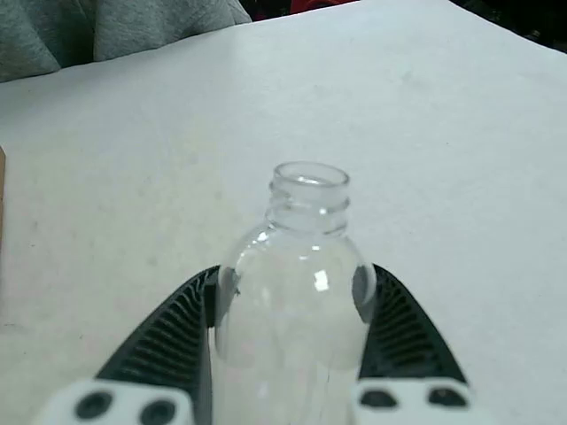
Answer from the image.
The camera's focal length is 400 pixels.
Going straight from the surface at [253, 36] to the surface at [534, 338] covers 14.8 inches.
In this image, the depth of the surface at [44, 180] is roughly 11.6 inches.
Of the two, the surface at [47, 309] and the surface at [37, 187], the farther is the surface at [37, 187].
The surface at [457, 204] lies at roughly 10.8 inches from the camera.
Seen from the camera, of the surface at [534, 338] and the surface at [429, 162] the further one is the surface at [429, 162].
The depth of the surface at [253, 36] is 16.9 inches.
